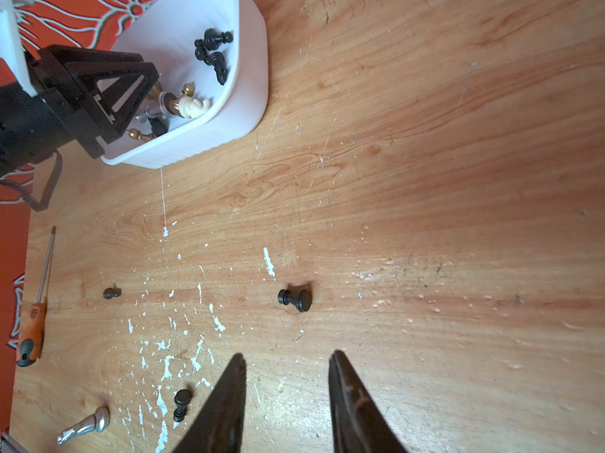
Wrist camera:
**Question:** The loose black pawn seen at x=295, y=300 further away than the surface at x=237, y=200? (Y/N)
**Answer:** N

**Question:** How far into the scene is the surface at x=207, y=46, counting from the camera? No need to be exact.
**Answer:** 31cm

**Question:** Is the surface at x=499, y=171 further back in the scene than the surface at x=380, y=147? (Y/N)
**Answer:** N

**Question:** Is the surface at x=481, y=260 or the surface at x=58, y=167 the nearer one?
**Answer:** the surface at x=481, y=260

**Question:** Please report the distance between the lens and the surface at x=546, y=191. No need to be exact.
**Answer:** 16cm

**Question:** how far the surface at x=237, y=200 from the loose black pawn seen at x=295, y=300
No need to be exact.
**Answer:** 12cm

**Question:** How far apart are the surface at x=481, y=260 and the surface at x=380, y=147 in real space, point to point? No need to be exact.
**Answer:** 10cm

